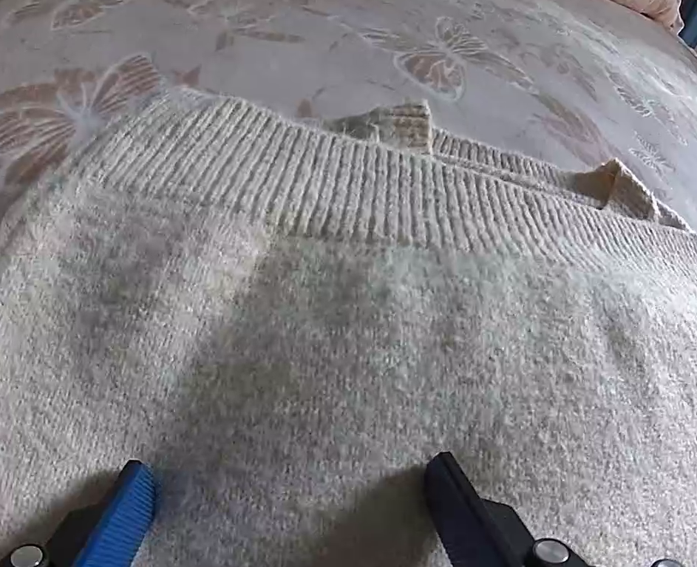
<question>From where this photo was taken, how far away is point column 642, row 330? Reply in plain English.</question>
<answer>From the viewpoint of this photo, point column 642, row 330 is 16.0 cm away.</answer>
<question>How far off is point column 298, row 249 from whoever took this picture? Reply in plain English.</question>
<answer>Looking through the camera, point column 298, row 249 is about 15.1 cm away.</answer>
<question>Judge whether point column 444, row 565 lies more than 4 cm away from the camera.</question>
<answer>yes</answer>
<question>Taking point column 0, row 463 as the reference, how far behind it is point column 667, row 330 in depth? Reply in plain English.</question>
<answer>Point column 667, row 330 is farther from the camera than point column 0, row 463 by 7.6 cm.</answer>
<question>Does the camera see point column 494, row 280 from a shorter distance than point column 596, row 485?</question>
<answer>no</answer>
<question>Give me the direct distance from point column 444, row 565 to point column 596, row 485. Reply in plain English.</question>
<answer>Point column 596, row 485 lies at a distance from point column 444, row 565 of about 6.0 cm.</answer>
